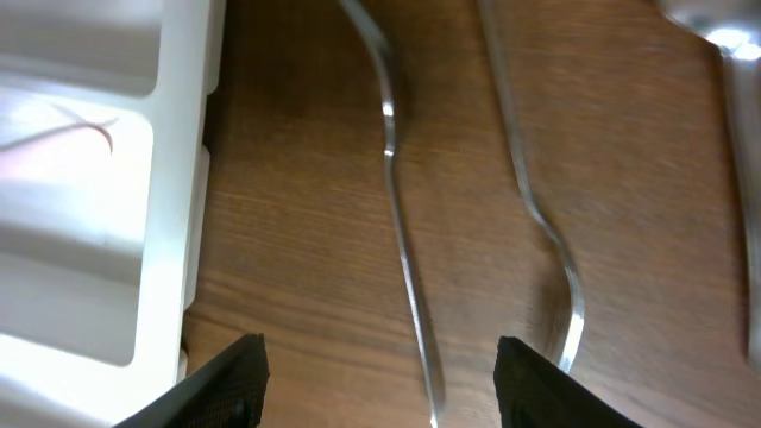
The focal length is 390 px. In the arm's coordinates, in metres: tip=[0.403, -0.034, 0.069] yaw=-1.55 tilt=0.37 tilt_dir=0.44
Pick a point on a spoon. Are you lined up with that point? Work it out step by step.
Spoon: pixel (722, 19)
Where the gripper would land: (406, 273)
Offset right in the image ≈ 0.116 m
Offset up in the image ≈ 0.101 m
Image right, in the arm's axes = (cos(yaw), sin(yaw)) = (cos(-1.55), sin(-1.55)) = (0.021, -1.000)
Image up, in the arm's axes = (-sin(yaw), cos(yaw)) = (1.000, 0.021)
Move = offset right × image right + offset up × image up = 0.116 × (0.021, -1.000) + 0.101 × (1.000, 0.021) = (0.103, -0.114) m
New position = tip + move = (0.403, -0.034) + (0.103, -0.114) = (0.506, -0.148) m
Distance to move = √(0.103² + (-0.114)²) = 0.154 m
Lined up (within 0.02 m)? 0.154 ≥ 0.02, so no
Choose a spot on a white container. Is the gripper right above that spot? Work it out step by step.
White container: pixel (109, 61)
Where the gripper would land: (406, 273)
Offset right in the image ≈ -0.146 m
Offset up in the image ≈ 0.100 m
Image right, in the arm's axes = (cos(yaw), sin(yaw)) = (cos(-1.55), sin(-1.55)) = (0.021, -1.000)
Image up, in the arm's axes = (-sin(yaw), cos(yaw)) = (1.000, 0.021)
Move = offset right × image right + offset up × image up = -0.146 × (0.021, -1.000) + 0.100 × (1.000, 0.021) = (0.097, 0.148) m
New position = tip + move = (0.403, -0.034) + (0.097, 0.148) = (0.500, 0.114) m
Distance to move = √(0.097² + 0.148²) = 0.177 m
Lined up (within 0.02 m)? 0.177 ≥ 0.02, so no
